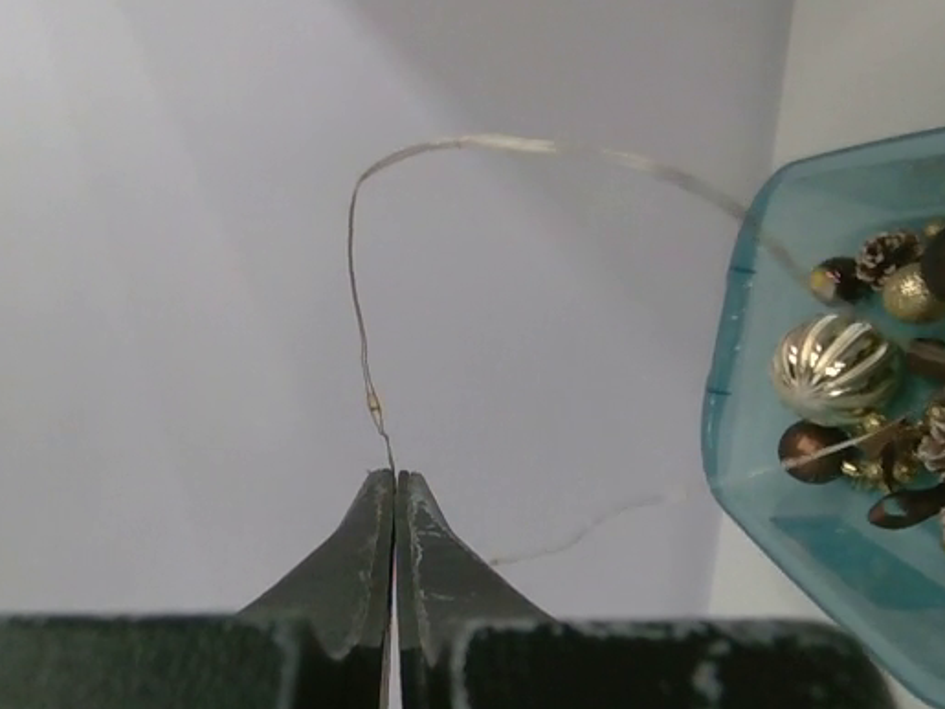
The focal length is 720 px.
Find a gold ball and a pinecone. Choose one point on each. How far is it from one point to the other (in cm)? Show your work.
Gold ball: pixel (907, 298), depth ≈ 42.6 cm
Pinecone: pixel (883, 252), depth ≈ 45.3 cm
Gap in the image plane ≈ 3.3 cm
Depth gap = 45.3 − 42.6 = 2.7 cm
Total distance = √(gap in the image plane² + depth gap²) = √(3.3² + 2.7²) = 4.3 cm
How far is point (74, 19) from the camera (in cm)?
72.9
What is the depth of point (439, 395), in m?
0.750
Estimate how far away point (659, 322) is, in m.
0.736
